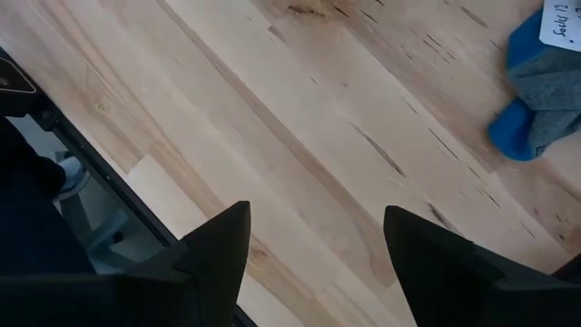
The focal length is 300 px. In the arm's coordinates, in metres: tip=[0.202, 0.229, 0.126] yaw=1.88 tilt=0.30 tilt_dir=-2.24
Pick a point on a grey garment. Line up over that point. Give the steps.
Grey garment: at (546, 77)
Spot straight below the gripper: (332, 170)
Error right in the image ≈ 0.139 m
Error up in the image ≈ 0.067 m
Image right, in the arm's axes = (cos(yaw), sin(yaw)) = (cos(1.88), sin(1.88)) = (-0.304, 0.953)
Image up, in the arm's axes = (-sin(yaw), cos(yaw)) = (-0.953, -0.304)
Move = error right * image right + error up * image up = 0.139 * (-0.304, 0.953) + 0.067 * (-0.953, -0.304) = (-0.106, 0.112) m
New position = tip + move = (0.202, 0.229) + (-0.106, 0.112) = (0.096, 0.341) m
Distance to move = sqrt((-0.106)^2 + 0.112^2) = 0.154 m
Already lined up (within 0.02 m)? 0.154 >= 0.02, so no
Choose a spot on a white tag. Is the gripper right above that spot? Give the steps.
White tag: at (559, 35)
Spot straight below the gripper: (332, 170)
Error right in the image ≈ 0.144 m
Error up in the image ≈ 0.093 m
Image right, in the arm's axes = (cos(yaw), sin(yaw)) = (cos(1.88), sin(1.88)) = (-0.304, 0.953)
Image up, in the arm's axes = (-sin(yaw), cos(yaw)) = (-0.953, -0.304)
Move = error right * image right + error up * image up = 0.144 * (-0.304, 0.953) + 0.093 * (-0.953, -0.304) = (-0.132, 0.109) m
New position = tip + move = (0.202, 0.229) + (-0.132, 0.109) = (0.070, 0.338) m
Distance to move = sqrt((-0.132)^2 + 0.109^2) = 0.171 m
Lined up (within 0.02 m)? 0.171 >= 0.02, so no
